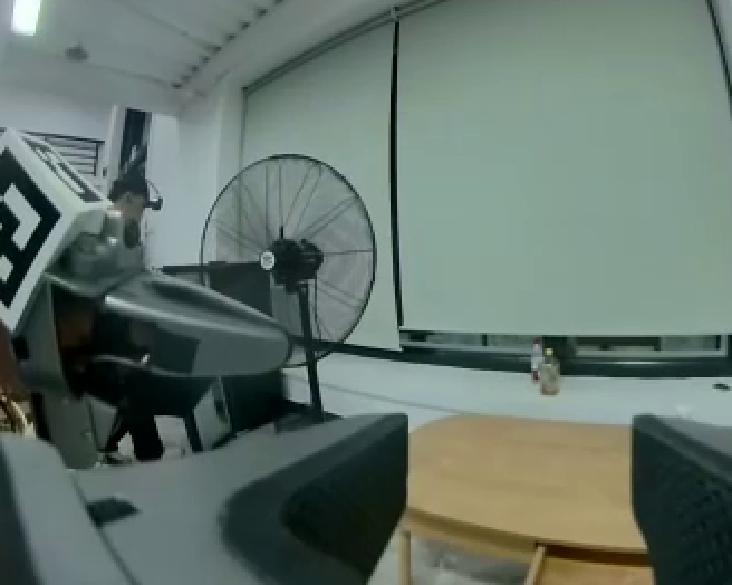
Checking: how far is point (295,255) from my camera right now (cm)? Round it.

around 135 centimetres

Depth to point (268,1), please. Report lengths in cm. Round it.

around 218 centimetres

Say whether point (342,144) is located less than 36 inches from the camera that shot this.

no

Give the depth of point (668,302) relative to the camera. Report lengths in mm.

around 1038 millimetres

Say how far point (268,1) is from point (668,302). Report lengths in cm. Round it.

around 328 centimetres

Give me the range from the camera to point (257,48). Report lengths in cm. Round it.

around 246 centimetres

